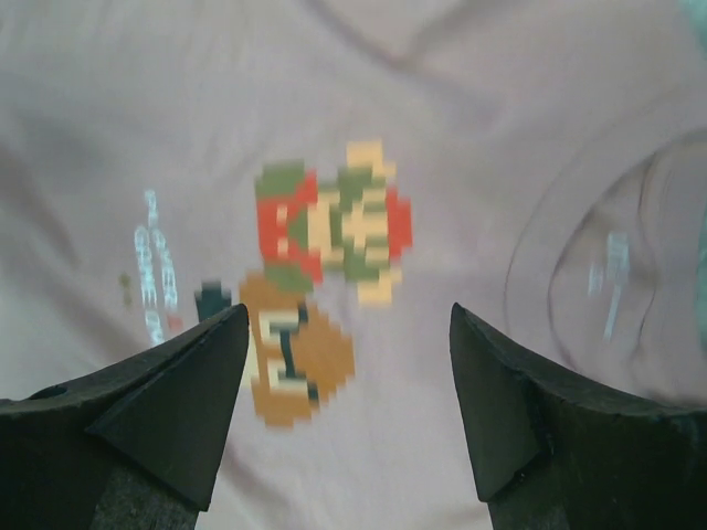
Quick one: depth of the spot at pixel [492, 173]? About 23.3 cm.
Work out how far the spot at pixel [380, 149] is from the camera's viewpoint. Estimated at 24.8 cm.
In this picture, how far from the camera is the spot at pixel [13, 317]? It's about 35.7 cm away.
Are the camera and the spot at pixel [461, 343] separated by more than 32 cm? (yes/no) No
